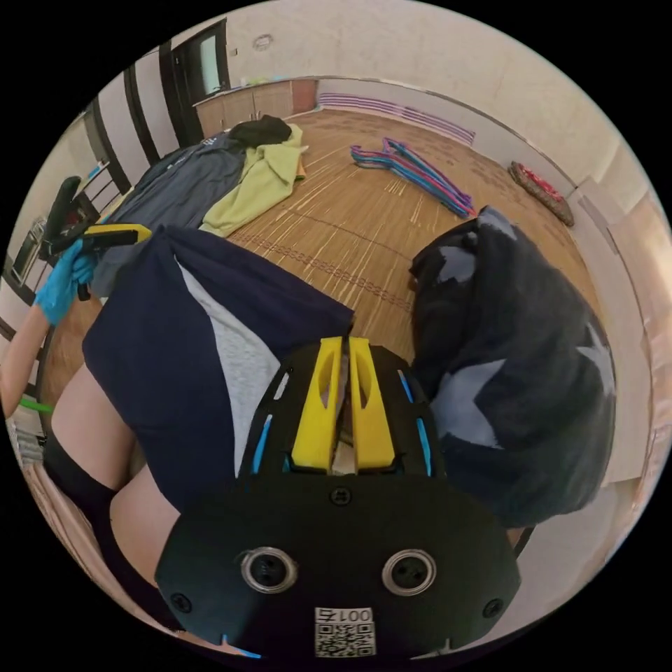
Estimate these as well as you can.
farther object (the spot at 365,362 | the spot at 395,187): The spot at 395,187.
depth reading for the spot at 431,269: 20.6 cm.
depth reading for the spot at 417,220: 34.1 cm.
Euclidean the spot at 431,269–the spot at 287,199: 31.9 cm.
